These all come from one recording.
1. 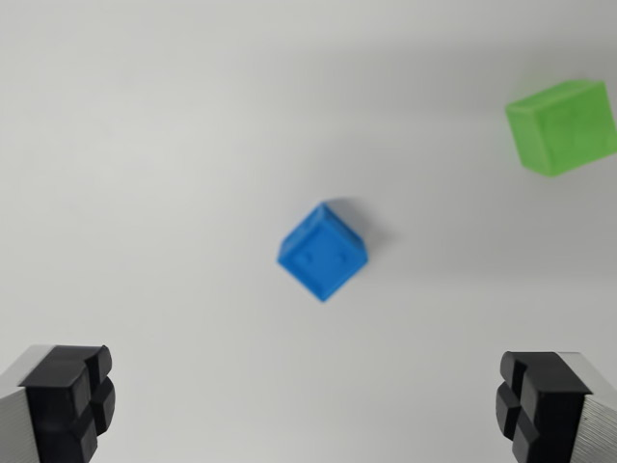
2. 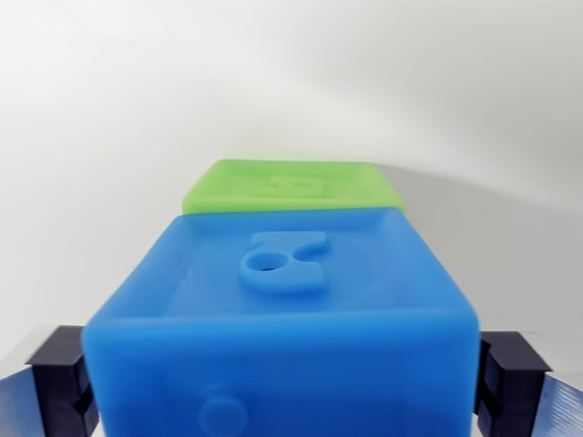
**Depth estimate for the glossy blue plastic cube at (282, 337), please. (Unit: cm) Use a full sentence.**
From the viewpoint of this photo, the glossy blue plastic cube at (282, 337) is 6.4cm away.

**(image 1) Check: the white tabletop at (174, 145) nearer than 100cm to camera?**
yep

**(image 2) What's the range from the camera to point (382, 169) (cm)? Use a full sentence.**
In camera coordinates, point (382, 169) has a depth of 15.9cm.

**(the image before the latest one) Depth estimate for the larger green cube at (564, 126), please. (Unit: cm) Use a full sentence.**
Seen from the camera, the larger green cube at (564, 126) lies at a depth of 35.6cm.

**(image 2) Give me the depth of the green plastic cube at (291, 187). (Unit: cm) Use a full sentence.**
The green plastic cube at (291, 187) lies at roughly 12.9cm from the camera.

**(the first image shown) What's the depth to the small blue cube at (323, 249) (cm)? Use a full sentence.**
The distance from the camera to the small blue cube at (323, 249) is 38.7cm.

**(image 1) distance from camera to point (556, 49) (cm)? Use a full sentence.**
Looking through the camera, point (556, 49) is about 39.0cm away.

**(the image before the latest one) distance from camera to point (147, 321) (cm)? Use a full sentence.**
Seen from the camera, point (147, 321) lies at a depth of 46.5cm.

